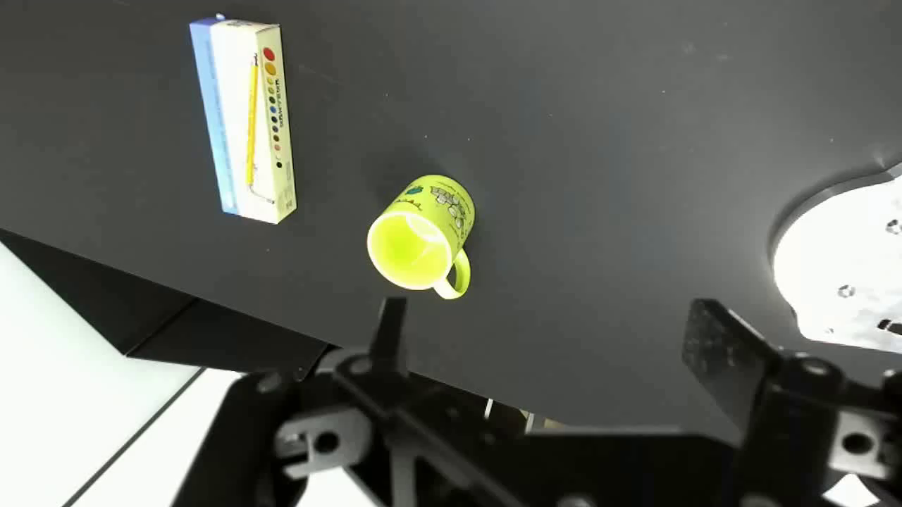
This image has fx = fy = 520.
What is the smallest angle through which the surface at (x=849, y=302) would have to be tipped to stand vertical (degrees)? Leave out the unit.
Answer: 88
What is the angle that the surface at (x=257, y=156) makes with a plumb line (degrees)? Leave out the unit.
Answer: 85
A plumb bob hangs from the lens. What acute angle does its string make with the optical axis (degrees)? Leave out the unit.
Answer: 35
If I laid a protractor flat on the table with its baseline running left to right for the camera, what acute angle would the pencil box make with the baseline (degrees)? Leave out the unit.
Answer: 87
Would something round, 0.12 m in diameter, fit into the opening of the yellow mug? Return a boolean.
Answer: False
